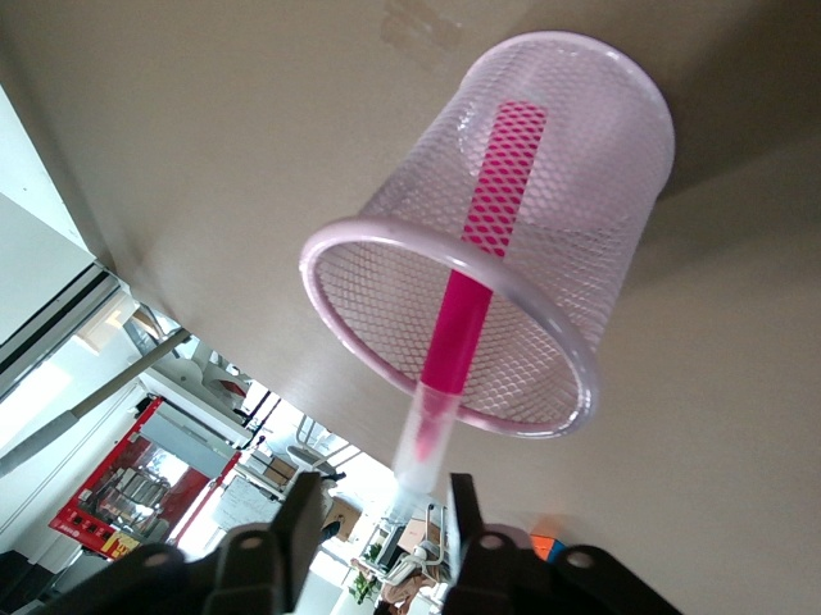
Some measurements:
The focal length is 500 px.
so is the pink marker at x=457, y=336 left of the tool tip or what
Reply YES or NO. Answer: NO
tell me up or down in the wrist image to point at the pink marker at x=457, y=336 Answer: up
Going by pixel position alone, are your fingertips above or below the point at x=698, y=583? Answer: above
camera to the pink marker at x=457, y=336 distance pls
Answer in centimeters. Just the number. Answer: 14.0
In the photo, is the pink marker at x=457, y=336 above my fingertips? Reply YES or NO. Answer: YES
